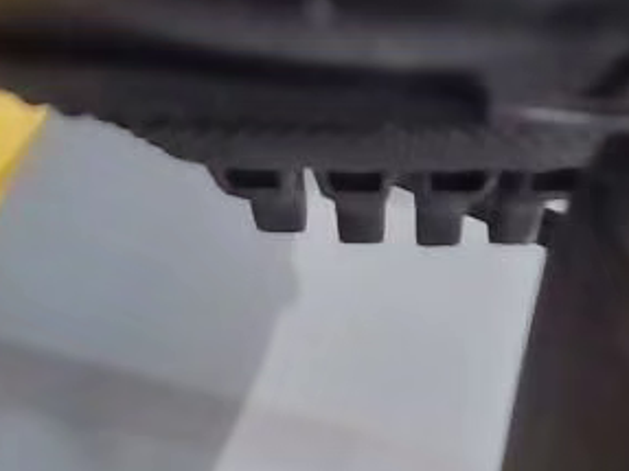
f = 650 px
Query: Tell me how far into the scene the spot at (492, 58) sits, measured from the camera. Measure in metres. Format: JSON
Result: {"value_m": 0.050}
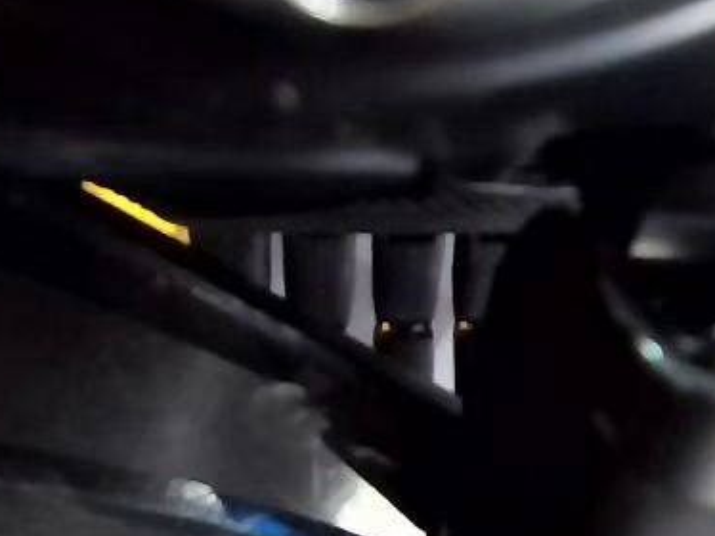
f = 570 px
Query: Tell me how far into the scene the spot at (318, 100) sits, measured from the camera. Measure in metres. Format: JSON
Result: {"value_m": 0.051}
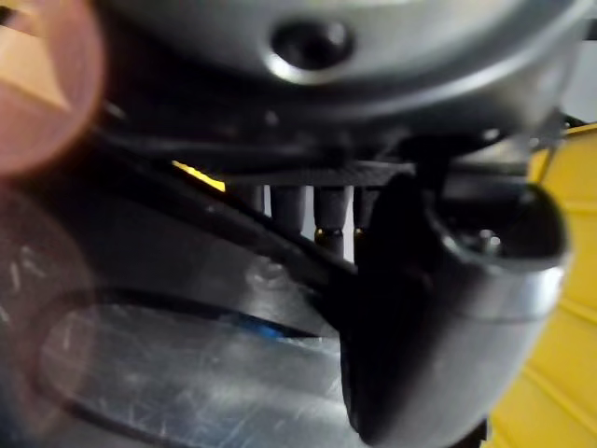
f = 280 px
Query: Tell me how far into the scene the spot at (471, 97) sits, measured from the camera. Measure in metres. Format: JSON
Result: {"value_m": 0.044}
